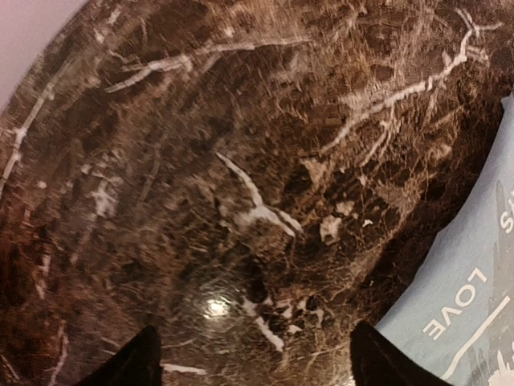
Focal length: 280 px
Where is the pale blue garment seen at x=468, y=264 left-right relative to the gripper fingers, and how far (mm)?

It comes to 111 mm right.

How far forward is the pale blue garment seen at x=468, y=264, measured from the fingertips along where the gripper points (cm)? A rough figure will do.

2 cm ahead.

